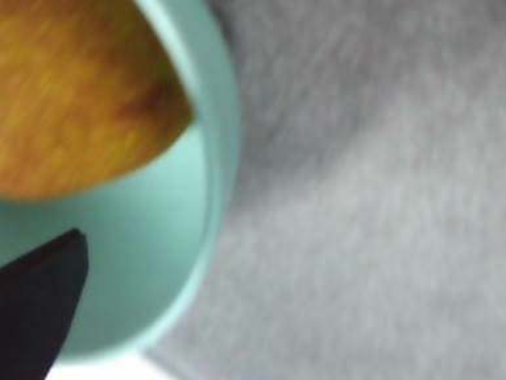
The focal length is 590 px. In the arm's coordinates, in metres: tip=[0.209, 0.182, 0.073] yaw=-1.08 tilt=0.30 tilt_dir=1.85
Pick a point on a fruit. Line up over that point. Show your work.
Fruit: at (49, 91)
Going straight down, the gripper lands at: (358, 158)
Error right in the picture: about -0.061 m
Error up in the picture: about 0.027 m
Picture right, in the arm's axes = (cos(yaw), sin(yaw)) = (cos(-1.08), sin(-1.08)) = (0.471, -0.882)
Picture up, in the arm's axes = (-sin(yaw), cos(yaw)) = (0.882, 0.471)
Move = error right * picture right + error up * picture up = -0.061 * (0.471, -0.882) + 0.027 * (0.882, 0.471) = (-0.005, 0.067) m
Goal = tip + move = (0.209, 0.182) + (-0.005, 0.067) = (0.204, 0.249) m
Length of the move = sqrt((-0.005)^2 + 0.067^2) = 0.067 m
Lined up to begin with (within 0.02 m)? 0.067 >= 0.02, so no
